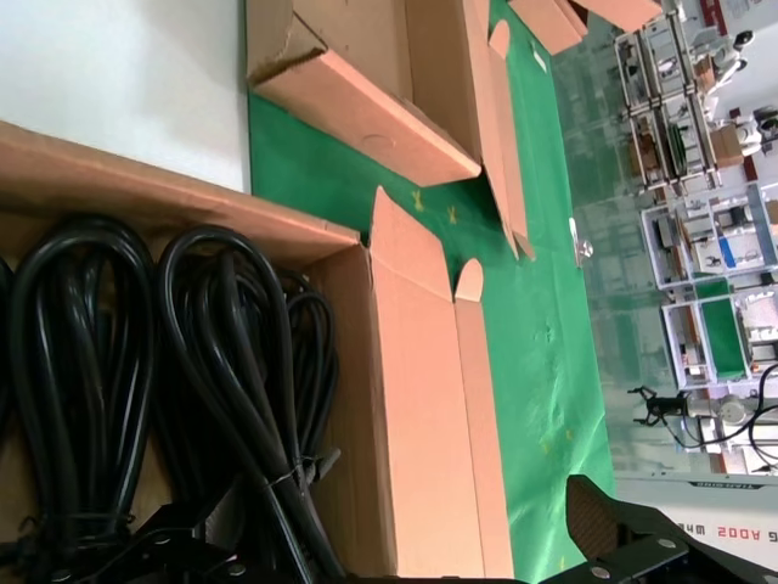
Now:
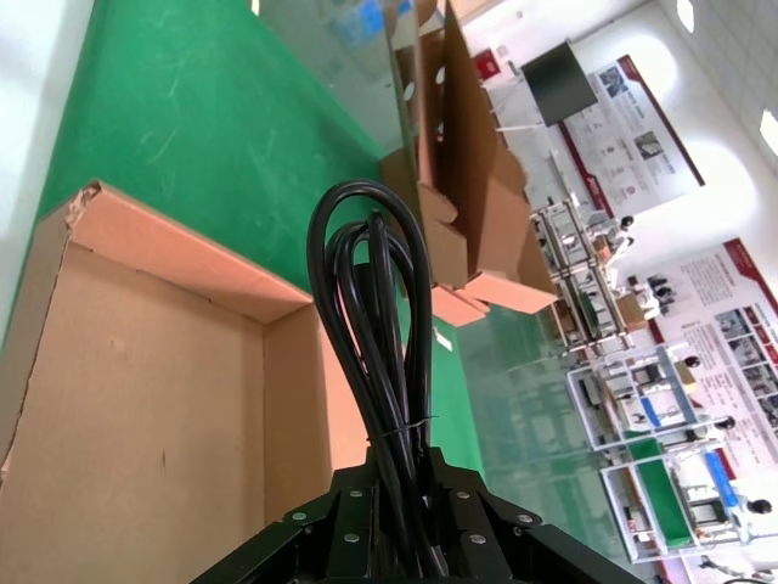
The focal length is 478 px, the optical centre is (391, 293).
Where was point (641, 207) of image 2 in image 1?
[764, 21]
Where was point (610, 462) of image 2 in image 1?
[673, 301]
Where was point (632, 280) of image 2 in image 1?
[734, 112]
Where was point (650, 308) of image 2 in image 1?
[751, 143]
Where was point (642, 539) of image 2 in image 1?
[693, 372]
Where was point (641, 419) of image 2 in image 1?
[714, 262]
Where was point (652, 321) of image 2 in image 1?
[748, 159]
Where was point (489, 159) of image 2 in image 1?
out of view
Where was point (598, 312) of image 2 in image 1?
[687, 148]
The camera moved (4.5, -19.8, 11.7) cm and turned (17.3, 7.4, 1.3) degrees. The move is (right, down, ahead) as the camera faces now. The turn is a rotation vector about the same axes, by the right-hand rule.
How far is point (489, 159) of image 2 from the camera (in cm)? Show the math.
Same point in image 1: out of view, so can't triangulate
Depth by eye ≈ 45.3 cm
